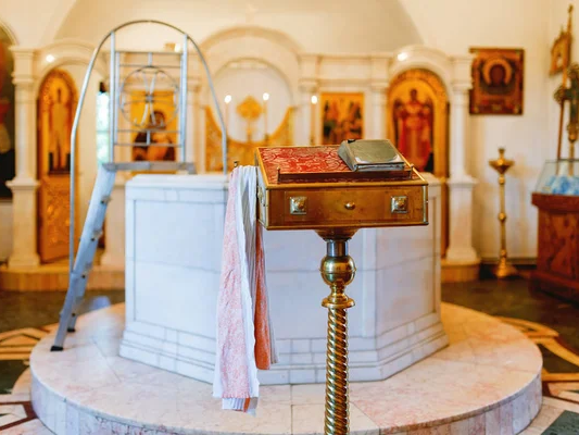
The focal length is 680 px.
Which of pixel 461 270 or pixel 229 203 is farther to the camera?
pixel 461 270

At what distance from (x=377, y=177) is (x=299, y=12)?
24.7 ft

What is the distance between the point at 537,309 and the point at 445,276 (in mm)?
1664

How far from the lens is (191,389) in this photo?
11.0ft

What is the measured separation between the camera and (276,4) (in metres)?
9.14

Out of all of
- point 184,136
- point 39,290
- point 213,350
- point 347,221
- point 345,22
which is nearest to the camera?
point 347,221

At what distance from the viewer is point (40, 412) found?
3462 millimetres

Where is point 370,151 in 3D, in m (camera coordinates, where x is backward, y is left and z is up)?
(-2.20, -0.26, 0.21)

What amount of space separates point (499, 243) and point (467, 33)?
8.91ft

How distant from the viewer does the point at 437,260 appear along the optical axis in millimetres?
4269

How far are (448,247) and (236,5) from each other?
4.21 metres

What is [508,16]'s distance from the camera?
8769mm

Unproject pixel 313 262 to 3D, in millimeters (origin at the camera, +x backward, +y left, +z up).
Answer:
(-3513, -123, -233)

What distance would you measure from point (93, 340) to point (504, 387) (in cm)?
245

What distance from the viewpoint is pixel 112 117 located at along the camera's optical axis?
3.92 metres

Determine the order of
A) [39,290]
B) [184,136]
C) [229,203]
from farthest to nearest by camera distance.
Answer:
[39,290] → [184,136] → [229,203]

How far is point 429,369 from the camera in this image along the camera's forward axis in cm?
369

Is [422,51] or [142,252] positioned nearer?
[142,252]

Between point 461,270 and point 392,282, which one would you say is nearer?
point 392,282

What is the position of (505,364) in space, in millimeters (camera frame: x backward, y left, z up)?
(-3755, -1186, -808)

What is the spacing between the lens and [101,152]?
849cm

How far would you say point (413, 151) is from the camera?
329 inches

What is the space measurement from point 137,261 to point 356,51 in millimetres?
6102
